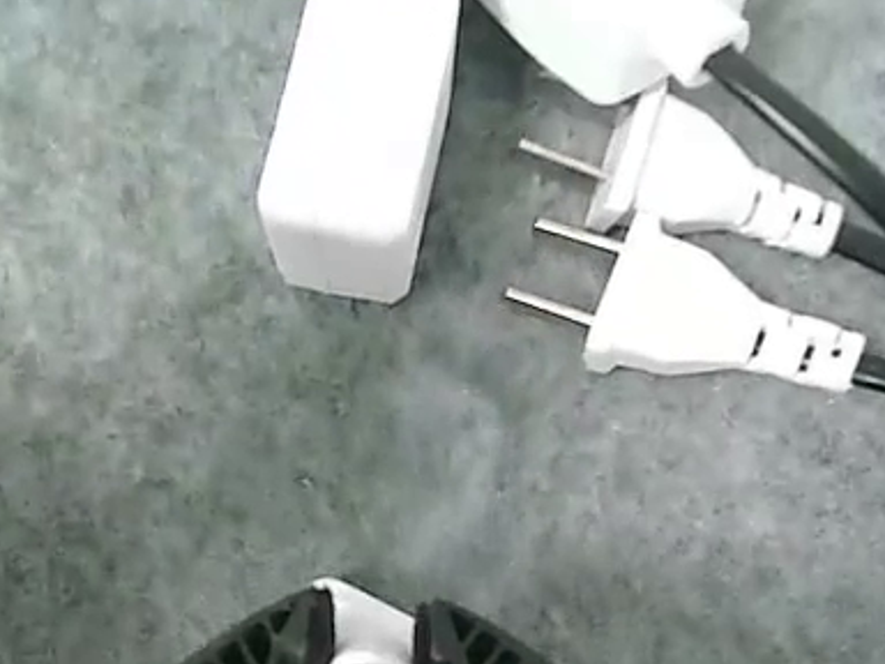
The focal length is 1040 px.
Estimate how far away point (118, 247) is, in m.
0.166
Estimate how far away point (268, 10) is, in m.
0.172
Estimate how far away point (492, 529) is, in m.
0.162
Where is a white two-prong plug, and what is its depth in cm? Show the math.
Position in the image: (678, 169)
Endpoints: (676, 230), (691, 107)
Size in pixels = √((691 - 676)² + (230 - 107)²) = 124 px
Physical size ≈ 1.8 cm
Depth = focal length · physical size / size in pixels = 1040 · 1.8 / 124 = 15.1 cm
